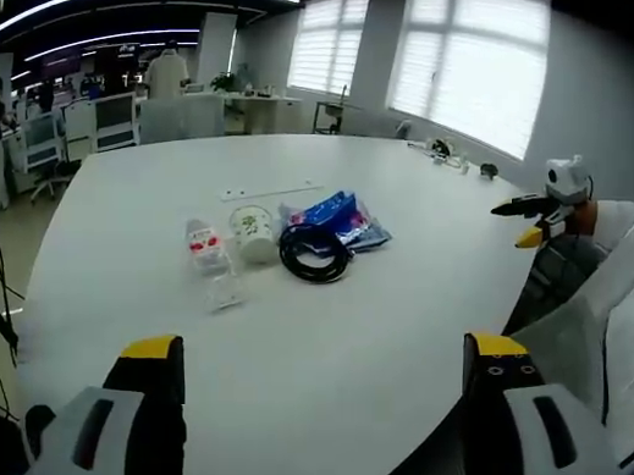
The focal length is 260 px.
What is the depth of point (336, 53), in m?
3.284
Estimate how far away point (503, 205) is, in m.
0.385
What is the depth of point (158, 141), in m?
1.004
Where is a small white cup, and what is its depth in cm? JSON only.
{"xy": [249, 221], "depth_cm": 39.7}
